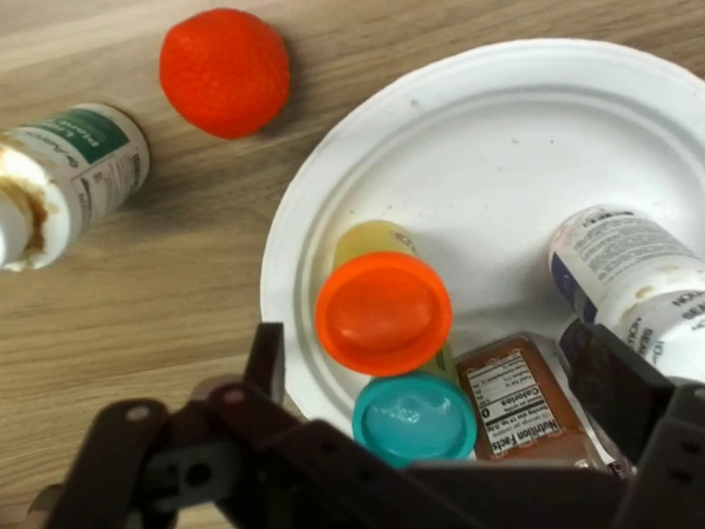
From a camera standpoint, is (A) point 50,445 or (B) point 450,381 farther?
(A) point 50,445

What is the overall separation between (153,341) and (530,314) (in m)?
0.19

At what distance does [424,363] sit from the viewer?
20.5cm

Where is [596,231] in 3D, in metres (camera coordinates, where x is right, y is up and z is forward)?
(0.097, 0.013, 0.218)

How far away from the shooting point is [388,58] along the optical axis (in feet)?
0.69

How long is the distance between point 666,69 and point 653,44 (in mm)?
22

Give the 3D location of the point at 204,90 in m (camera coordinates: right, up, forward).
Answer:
(-0.049, 0.057, 0.175)

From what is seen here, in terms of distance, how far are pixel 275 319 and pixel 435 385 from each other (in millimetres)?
80

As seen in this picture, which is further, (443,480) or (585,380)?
(585,380)

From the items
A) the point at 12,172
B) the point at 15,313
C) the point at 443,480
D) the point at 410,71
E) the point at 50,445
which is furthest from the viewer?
the point at 50,445

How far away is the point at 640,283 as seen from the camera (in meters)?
0.18

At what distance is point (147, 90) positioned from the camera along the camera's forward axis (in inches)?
8.52

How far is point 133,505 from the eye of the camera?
0.08 m

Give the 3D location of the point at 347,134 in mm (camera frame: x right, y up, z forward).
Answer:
(-2, 50, 205)

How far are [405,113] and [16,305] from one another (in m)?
0.21

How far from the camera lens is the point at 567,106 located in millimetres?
209

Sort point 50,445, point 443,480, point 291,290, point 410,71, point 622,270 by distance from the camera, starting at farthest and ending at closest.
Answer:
point 50,445 → point 291,290 → point 410,71 → point 622,270 → point 443,480

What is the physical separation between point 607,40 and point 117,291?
0.24 meters

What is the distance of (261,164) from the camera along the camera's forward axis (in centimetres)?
23.0

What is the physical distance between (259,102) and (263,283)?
3.37 inches

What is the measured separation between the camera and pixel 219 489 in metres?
0.11

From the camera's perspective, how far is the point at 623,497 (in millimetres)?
81

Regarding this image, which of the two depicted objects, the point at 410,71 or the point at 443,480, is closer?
the point at 443,480
